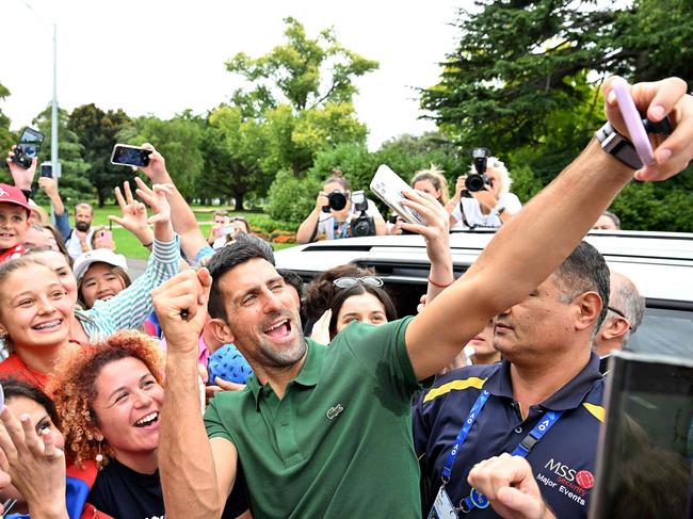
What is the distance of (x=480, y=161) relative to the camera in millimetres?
6090

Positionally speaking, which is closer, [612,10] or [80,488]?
[80,488]

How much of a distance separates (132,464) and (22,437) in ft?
1.94

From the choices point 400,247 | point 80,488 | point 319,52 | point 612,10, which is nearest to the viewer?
point 80,488

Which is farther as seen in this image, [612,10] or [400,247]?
[612,10]

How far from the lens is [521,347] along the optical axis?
2162 mm

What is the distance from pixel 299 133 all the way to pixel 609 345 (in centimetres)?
4383

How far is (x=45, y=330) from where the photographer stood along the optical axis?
9.26ft

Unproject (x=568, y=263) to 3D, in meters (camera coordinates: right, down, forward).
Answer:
(0.76, 0.01, 2.22)

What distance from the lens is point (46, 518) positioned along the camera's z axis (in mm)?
1809

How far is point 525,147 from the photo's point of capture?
24.0m

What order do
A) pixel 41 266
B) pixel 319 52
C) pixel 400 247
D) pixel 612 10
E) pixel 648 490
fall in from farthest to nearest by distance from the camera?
pixel 319 52 → pixel 612 10 → pixel 400 247 → pixel 41 266 → pixel 648 490

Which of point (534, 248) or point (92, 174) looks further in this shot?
point (92, 174)

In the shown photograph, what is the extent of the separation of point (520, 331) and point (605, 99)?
1.05 meters

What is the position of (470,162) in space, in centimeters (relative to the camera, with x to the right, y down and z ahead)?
(433, -338, 2256)

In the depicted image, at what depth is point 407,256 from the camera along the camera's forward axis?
12.3 ft

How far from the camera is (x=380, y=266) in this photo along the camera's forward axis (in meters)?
3.92

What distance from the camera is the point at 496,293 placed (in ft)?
5.16

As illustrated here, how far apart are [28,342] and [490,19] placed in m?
22.3

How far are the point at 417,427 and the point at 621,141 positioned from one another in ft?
4.70

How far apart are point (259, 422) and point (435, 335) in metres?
0.63

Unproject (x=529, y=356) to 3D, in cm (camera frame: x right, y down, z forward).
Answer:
(61, 32, 216)

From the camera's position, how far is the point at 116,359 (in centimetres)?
243
